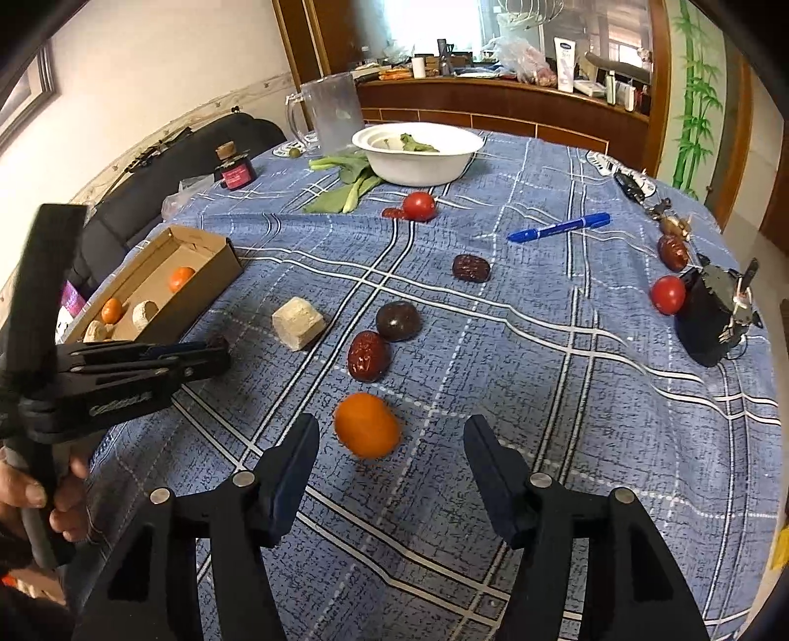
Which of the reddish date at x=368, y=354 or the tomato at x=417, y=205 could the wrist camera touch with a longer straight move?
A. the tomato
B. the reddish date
A
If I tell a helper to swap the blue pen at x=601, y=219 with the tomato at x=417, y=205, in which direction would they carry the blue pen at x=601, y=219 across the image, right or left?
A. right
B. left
B
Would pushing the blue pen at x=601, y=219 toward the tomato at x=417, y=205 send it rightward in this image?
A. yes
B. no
B
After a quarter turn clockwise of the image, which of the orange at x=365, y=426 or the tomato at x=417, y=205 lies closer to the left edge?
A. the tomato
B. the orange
B
